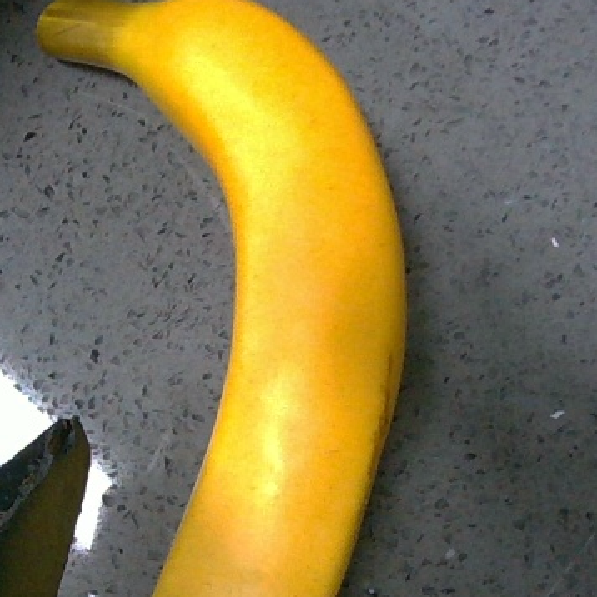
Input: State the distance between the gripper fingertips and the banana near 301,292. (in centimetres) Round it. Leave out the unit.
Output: 4
